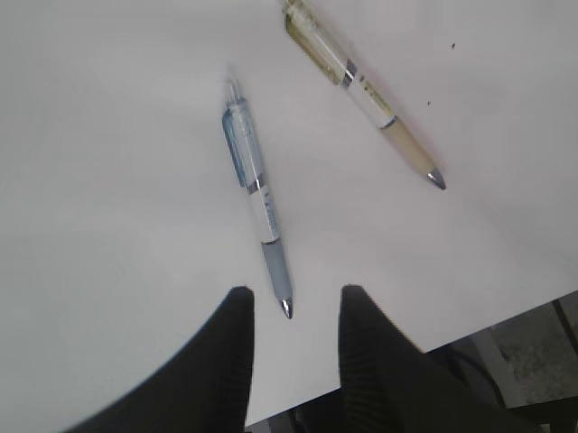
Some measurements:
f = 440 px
> What's the camera depth reading for pixel <546, 222> in inches? Roughly is fine.
12 inches
> Measure the straight-line distance from pixel <546, 222> to pixel <329, 43>. [inches] Roughly is fine.
7 inches
> How long would a straight line from pixel <71, 329> to pixel <496, 133> be in inches? Roughly is fine.
12 inches
> Guess how far pixel <312, 58> is from the lens. [inches] Roughly is fine.
10 inches
> If I drew a straight line from pixel <30, 139> to pixel <312, 58>, how long would it be in inches? Roughly is fine.
7 inches
> Give the depth of pixel <30, 139> relative to the camera. [inches] Roughly is fine.
10 inches
